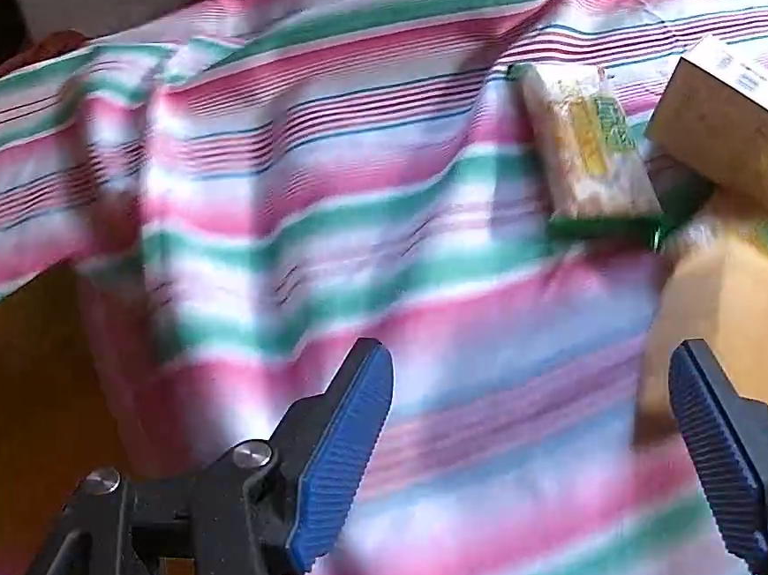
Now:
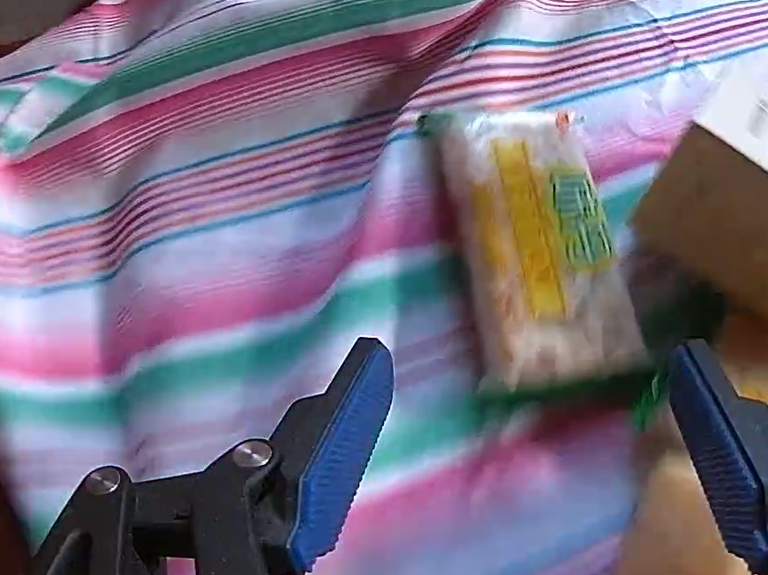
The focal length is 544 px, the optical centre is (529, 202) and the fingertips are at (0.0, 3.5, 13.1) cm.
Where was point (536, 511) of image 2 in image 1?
[588, 310]
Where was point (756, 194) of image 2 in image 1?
[725, 103]
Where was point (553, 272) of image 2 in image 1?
[599, 151]
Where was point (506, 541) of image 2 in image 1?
[567, 330]
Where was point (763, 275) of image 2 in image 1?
[735, 160]
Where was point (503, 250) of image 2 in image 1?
[567, 137]
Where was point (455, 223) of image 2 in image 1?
[533, 127]
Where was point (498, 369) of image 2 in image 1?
[564, 204]
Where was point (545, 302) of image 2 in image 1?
[594, 167]
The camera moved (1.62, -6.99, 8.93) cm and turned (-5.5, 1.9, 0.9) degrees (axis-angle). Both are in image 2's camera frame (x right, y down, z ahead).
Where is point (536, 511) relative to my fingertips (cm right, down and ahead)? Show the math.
In image 1: (588, 310)
Lens distortion: too large to triangulate
Depth by eye: about 14.6 cm
Right of the camera: about 0.2 cm
Down from the camera: about 9.4 cm
Offset = (right, down, depth) - fingertips = (0.2, 9.4, 14.6) - (0.0, 3.5, 13.1) = (0.2, 5.9, 1.5) cm
Would the fingertips close on that exact spot? no
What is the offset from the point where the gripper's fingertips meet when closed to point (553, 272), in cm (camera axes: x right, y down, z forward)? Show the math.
In image 1: (599, 151)
Lens distortion: small
With the camera's turn undone = (599, 151) rotated by (5.5, -1.9, -0.9) degrees = (580, 97)
Parallax in y = 97 - 272 = -175 px
Pixels from centre = 97 - 202 = -105 px
Depth = (focal length * move down - pixels from centre * move ahead) / parallax = (544 * (-6.99) - (-105) * 8.93) / (-175) = (-3802.56 - (-937.65)) / (-175) = -2864.91 / (-175) = 16.4 cm
Right of the camera = (x - centre x) * depth / focal length = (553 - 529) * 16.4 / 544 = 0.7 cm
Down from the camera = (y - centre y) * depth / focal length = (272 - 202) * 16.4 / 544 = 2.1 cm
Offset = (right, down, depth) - fingertips = (0.7, 2.1, 16.4) - (0.0, 3.5, 13.1) = (0.7, -1.4, 3.3) cm
Would the fingertips close on that exact spot? no
